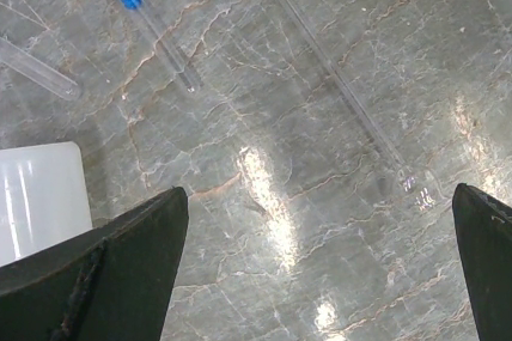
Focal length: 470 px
If the gripper swept sideways toward the white bottle at (x=26, y=193), which of its sides, left or right, would the gripper reach last, as seen from the camera? Answer: left
To slide the white bottle at (x=26, y=193) toward the centre of the photo, which side of it should you push on, left or right? Answer: left
